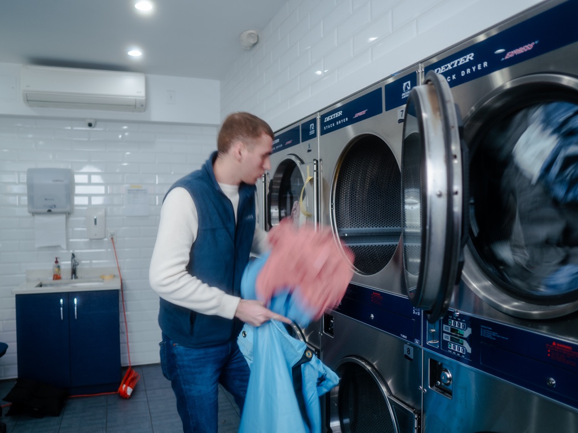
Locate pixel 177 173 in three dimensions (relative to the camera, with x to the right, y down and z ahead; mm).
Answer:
(-1177, -457, 4416)

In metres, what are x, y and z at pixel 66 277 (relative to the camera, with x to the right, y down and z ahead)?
(-2.14, 0.58, 4.00)

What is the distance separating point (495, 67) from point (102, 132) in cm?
389

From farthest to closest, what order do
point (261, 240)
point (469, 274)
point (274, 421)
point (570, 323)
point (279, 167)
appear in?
point (279, 167) > point (261, 240) > point (274, 421) > point (469, 274) > point (570, 323)

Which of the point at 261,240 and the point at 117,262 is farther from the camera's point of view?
the point at 117,262

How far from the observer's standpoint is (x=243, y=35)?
10.4 ft

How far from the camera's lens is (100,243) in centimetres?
414

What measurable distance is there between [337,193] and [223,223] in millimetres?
595

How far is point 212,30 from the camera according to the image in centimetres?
311

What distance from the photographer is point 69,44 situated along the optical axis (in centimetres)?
332

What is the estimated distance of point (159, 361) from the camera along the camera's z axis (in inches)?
169

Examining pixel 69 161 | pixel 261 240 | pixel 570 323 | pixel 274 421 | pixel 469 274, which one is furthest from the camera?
pixel 69 161

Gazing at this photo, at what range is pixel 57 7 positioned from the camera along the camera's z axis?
8.84 feet

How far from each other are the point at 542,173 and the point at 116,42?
3232 millimetres

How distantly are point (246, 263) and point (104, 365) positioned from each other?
8.21 feet

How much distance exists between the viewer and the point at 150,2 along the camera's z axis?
265cm

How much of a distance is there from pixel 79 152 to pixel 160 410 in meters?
2.53

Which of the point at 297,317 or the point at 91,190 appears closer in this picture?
the point at 297,317

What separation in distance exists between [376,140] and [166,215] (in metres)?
0.91

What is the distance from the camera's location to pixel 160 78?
417 cm

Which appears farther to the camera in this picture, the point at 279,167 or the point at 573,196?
the point at 279,167

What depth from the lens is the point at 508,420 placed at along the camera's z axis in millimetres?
1136

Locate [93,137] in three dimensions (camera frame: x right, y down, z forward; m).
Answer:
(-1.94, -0.78, 4.13)
